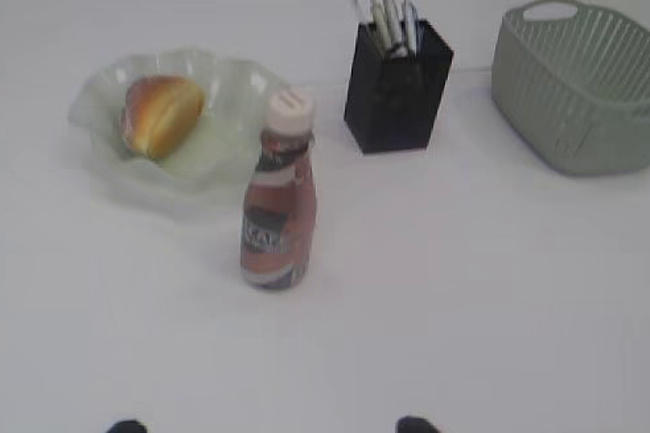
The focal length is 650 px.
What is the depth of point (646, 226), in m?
0.59
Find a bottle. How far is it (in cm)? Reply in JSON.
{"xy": [280, 203], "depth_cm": 44.4}
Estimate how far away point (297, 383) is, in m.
0.45
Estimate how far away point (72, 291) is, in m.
0.49
